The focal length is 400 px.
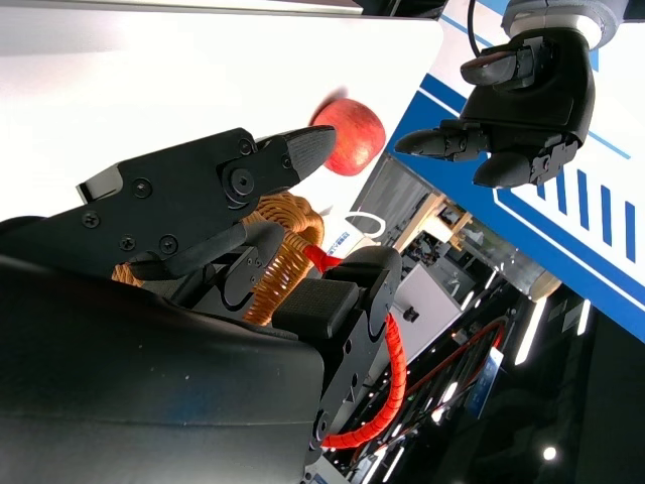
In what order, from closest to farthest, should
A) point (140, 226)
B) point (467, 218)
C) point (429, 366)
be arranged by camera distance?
point (140, 226)
point (467, 218)
point (429, 366)

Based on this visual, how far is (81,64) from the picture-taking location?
0.608 feet

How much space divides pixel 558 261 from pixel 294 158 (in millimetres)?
1209

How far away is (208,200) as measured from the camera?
0.09 metres

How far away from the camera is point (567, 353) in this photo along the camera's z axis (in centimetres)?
370.9

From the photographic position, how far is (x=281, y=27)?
0.28 m

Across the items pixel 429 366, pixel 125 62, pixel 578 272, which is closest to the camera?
pixel 125 62

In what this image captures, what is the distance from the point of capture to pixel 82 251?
2.62 inches

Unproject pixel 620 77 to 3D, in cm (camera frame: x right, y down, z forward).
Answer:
(60.5, -34.5, 80.6)

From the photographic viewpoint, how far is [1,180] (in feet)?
0.64

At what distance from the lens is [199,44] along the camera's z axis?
234 mm

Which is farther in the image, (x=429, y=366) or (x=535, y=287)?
(x=429, y=366)

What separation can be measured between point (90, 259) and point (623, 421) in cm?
361.6

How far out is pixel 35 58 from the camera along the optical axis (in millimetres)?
169

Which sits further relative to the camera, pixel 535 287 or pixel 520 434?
pixel 520 434

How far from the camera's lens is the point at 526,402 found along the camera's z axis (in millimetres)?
3689

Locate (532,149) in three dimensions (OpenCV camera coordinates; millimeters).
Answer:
(152, -70, 290)

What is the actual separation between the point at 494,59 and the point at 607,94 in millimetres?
802

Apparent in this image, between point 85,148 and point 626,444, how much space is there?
11.385ft

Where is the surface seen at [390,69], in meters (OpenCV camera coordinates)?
(0.082, -0.223, 0.501)

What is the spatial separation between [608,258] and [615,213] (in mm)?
126

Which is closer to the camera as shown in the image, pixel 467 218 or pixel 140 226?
pixel 140 226

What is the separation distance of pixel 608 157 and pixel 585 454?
9.124 feet
